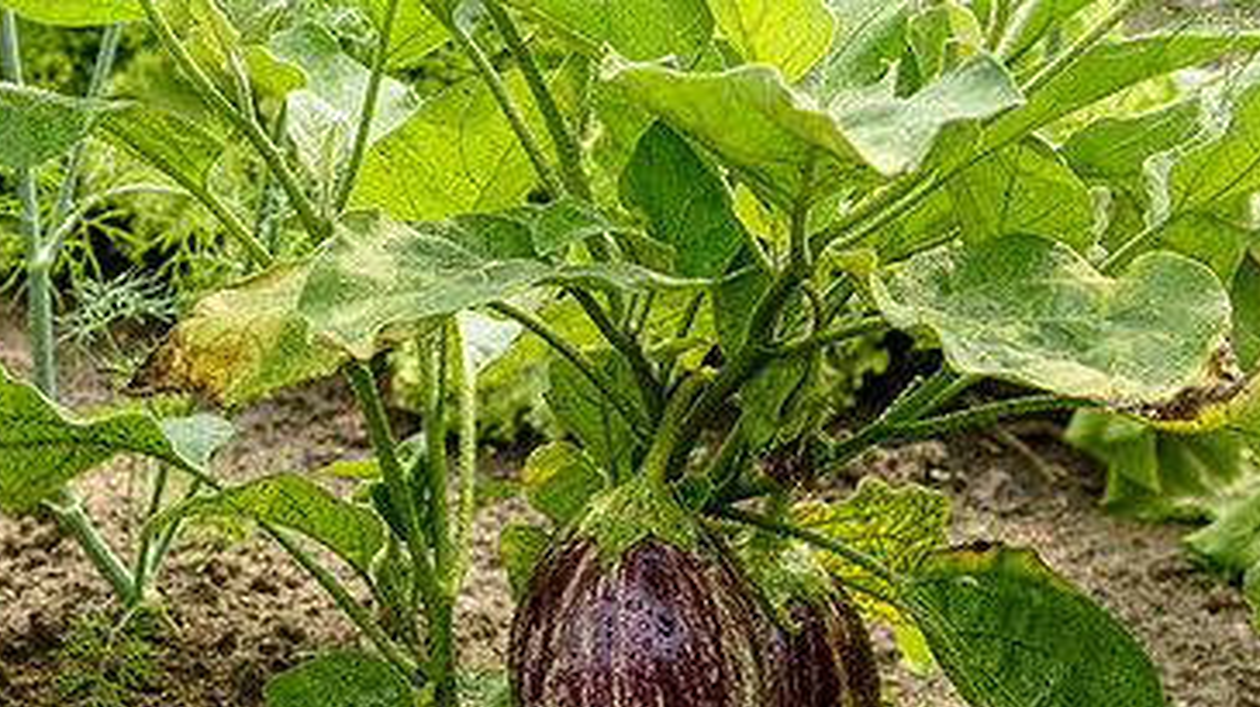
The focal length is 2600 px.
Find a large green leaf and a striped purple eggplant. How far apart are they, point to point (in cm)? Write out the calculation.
Large green leaf: pixel (806, 129), depth: about 81.7 cm
Striped purple eggplant: pixel (812, 691), depth: about 104.3 cm
Difference across the image: about 19.4 cm
Depth difference = 104.3 - 81.7 = 22.6 cm
Total distance = sqrt(difference across the image^2 + depth difference^2) = sqrt(19.4^2 + 22.6^2) = 29.8 cm
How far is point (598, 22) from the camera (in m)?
0.925
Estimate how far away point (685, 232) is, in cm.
97.5
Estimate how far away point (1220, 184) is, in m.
0.980
